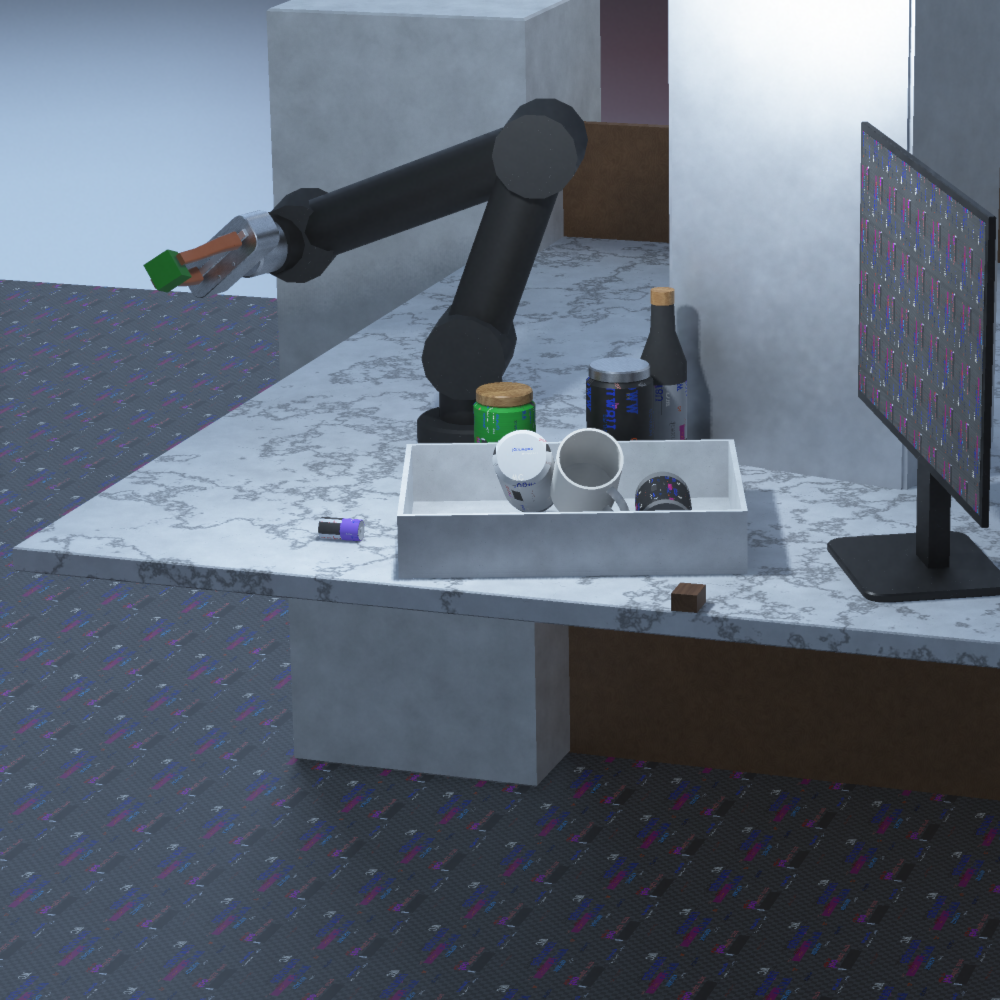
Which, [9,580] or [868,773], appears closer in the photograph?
[868,773]

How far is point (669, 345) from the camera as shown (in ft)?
14.227

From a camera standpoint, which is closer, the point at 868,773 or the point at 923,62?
the point at 923,62

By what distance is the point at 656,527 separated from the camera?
3.967 metres

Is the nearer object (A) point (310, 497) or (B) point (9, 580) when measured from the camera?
(A) point (310, 497)

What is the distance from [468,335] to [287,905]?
128.2 cm

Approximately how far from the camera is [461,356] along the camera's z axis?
443.5 centimetres

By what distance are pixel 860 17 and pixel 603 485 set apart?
0.665 m

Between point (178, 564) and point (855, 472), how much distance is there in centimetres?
86.4

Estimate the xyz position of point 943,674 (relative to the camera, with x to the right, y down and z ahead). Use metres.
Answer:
(0.726, 0.286, 5.688)

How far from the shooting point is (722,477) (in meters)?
4.254

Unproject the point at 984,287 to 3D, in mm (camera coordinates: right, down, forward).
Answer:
(505, -221, 3620)

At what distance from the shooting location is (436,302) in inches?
207.69

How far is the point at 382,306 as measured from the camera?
565.6 cm

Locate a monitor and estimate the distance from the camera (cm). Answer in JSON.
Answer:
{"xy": [925, 370], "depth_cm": 387.7}

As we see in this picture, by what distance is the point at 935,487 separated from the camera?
12.889ft

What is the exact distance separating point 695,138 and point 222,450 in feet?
2.432

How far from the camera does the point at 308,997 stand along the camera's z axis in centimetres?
503.6

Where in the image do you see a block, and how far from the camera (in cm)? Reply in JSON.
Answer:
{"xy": [688, 597], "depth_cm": 384.8}
